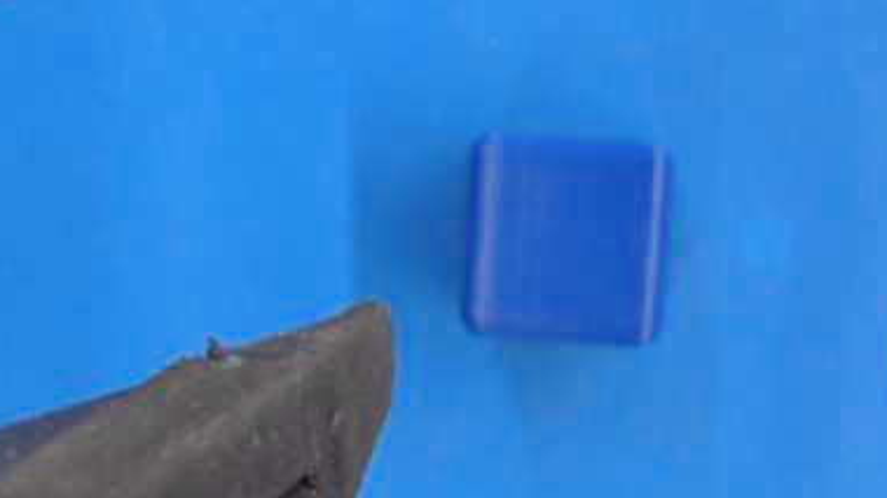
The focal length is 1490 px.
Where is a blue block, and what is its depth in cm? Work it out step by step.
Location: (565, 237)
Opposite edges: (561, 340), (569, 139)
Apparent span = sqrt((569 - 561)**2 + (340 - 139)**2) = 201 px
True span ~ 4.1 cm
Depth = focal length * true span / apparent span = 1490 * 4.1 / 201 = 30.4 cm
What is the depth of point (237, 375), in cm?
13.5
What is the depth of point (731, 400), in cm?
34.4
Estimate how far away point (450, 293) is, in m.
0.341
